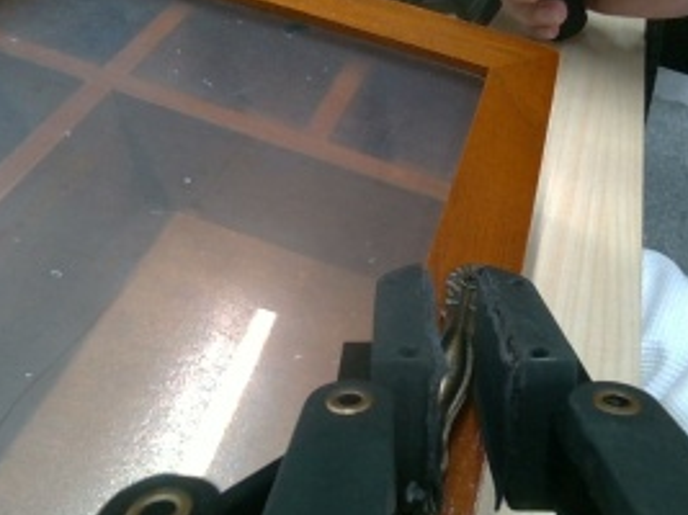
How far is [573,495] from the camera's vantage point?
0.07 metres

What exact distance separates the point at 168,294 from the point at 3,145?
88 mm

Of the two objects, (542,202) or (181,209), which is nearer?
(181,209)

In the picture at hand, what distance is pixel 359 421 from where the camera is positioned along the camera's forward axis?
2.69 inches

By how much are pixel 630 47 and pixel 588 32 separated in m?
0.03

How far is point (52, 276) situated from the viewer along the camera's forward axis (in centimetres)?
18.9

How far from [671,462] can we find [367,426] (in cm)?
3.5

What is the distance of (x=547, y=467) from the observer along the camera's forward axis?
7.6cm

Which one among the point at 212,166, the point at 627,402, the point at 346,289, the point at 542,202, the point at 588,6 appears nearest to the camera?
the point at 627,402

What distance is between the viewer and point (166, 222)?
203mm

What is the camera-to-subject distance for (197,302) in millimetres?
188

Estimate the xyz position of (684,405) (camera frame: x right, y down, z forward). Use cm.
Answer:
(15.2, 6.6, 23.2)

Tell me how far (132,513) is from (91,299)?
0.457ft

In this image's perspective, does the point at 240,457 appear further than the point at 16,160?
No

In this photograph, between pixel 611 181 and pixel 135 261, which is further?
pixel 611 181

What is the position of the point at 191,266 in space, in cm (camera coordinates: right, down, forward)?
(-5.1, 0.3, 19.5)

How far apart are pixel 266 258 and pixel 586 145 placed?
0.560 ft

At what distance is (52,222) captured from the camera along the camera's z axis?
0.654 feet

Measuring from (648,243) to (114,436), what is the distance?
1.12m

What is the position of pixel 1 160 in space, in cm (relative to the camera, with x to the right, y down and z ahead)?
(-12.1, -3.4, 21.1)

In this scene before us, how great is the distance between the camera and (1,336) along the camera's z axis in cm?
17.6

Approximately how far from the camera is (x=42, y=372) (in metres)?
0.17

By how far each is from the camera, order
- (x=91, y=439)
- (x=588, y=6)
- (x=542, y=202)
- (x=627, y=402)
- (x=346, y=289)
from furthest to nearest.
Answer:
(x=588, y=6), (x=542, y=202), (x=346, y=289), (x=91, y=439), (x=627, y=402)
